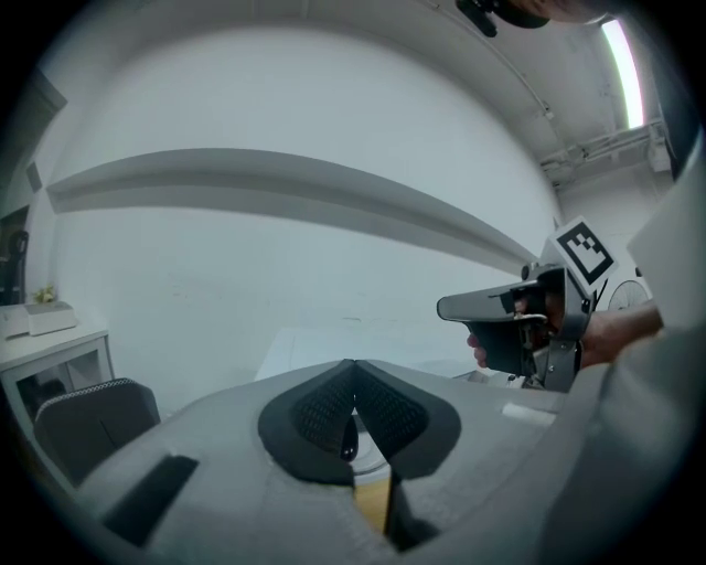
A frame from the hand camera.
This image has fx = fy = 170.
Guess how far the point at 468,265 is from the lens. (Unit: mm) About 878 mm from the camera.
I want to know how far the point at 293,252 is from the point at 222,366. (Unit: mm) 524 mm or so.
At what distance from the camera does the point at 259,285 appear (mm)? Somewhere near 547 mm.
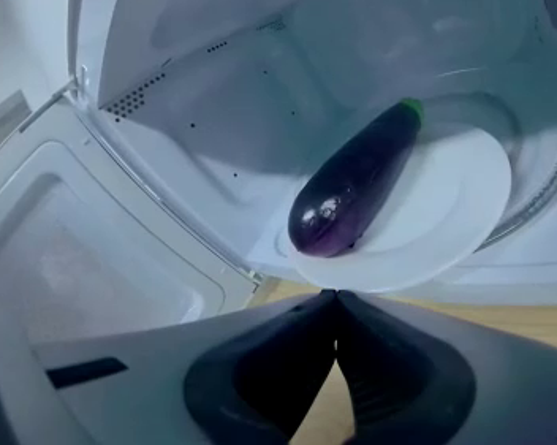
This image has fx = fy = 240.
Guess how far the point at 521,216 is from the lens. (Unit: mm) About 84 mm from the camera.
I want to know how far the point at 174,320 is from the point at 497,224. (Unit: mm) 254 mm or so.
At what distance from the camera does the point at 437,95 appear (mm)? Somewhere near 192 mm.
